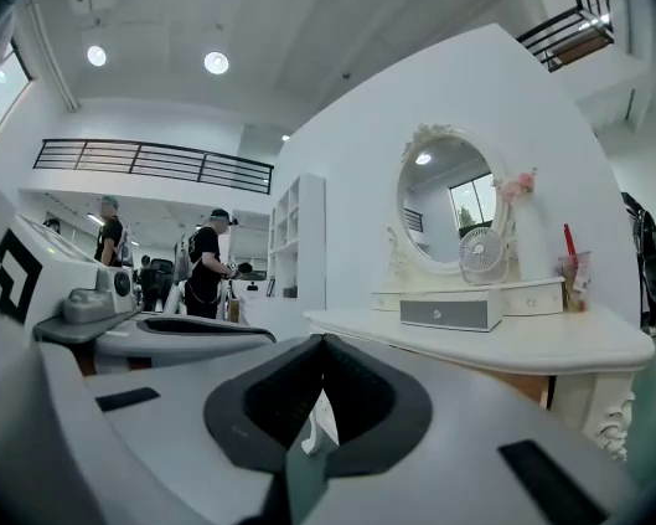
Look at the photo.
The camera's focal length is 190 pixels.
Q: The point at 465,302: less than 200 millimeters from camera? Answer yes or no.
A: No
Q: For the point at 386,119 and the point at 485,297, how much farther from the camera is the first?
A: Around 623 millimeters
Q: I'm trying to figure out if the point at 318,88 or the point at 399,286 is closer to the camera. Which?
A: The point at 399,286
Q: By how much does the camera's distance to the point at 201,178 exceed its distance to the point at 309,296?
A: Around 1626 millimeters
Q: Kindly provide the distance between the point at 309,296 and the point at 399,286.
A: Around 808 millimeters
Q: Length of the straight line joining the point at 465,302 and the point at 485,297?
A: Around 44 millimeters
